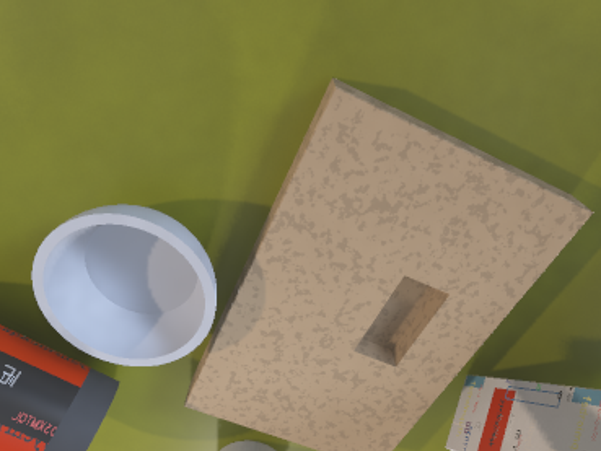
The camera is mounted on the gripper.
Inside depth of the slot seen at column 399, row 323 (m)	0.012 m
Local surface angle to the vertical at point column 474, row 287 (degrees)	90°
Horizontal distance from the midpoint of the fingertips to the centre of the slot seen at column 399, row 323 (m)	0.032 m
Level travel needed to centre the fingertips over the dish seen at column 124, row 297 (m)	0.079 m
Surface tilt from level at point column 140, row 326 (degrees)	64°
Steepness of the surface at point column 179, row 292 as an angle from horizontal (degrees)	1°
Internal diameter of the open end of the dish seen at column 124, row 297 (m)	0.062 m
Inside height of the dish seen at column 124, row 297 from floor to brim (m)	0.022 m
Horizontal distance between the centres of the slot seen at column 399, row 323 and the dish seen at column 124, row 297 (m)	0.111 m
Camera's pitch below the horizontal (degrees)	65°
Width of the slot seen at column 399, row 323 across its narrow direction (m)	0.021 m
